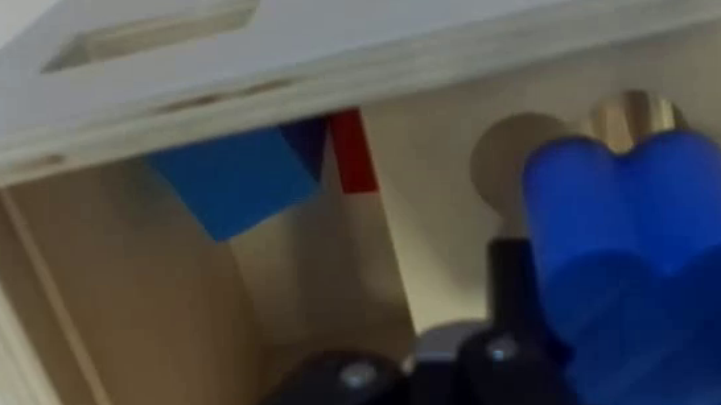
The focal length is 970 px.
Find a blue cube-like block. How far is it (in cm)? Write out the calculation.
Location: (247, 174)
Opposite edges: (181, 198), (321, 164)
Size in pixels = √((321 − 181)² + (198 − 164)²) = 144 px
Physical size ≈ 3.3 cm
Depth = focal length × physical size ÷ size in pixels = 970 × 3.3 ÷ 144 = 22.2 cm
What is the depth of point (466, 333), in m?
0.147
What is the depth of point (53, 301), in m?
0.179
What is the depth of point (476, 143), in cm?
16.8
